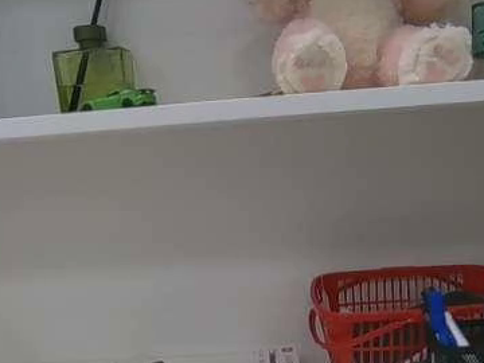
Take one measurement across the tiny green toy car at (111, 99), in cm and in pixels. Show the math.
Actual span: about 7.5 cm
Endpoints: (85, 102), (155, 96)
Apparent span = sqrt((155 - 85)^2 + (102 - 96)^2) = 70 px
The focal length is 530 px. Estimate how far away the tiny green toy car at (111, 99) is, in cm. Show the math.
Depth = focal length * actual span / apparent span = 530 * 7.5 / 70 = 56.8 cm
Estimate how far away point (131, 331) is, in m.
0.779
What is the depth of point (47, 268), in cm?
76.3
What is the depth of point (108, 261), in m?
0.757
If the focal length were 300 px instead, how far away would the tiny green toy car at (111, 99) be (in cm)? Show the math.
Depth = focal length * actual span / apparent span = 300 * 7.5 / 70 = 32.1 cm
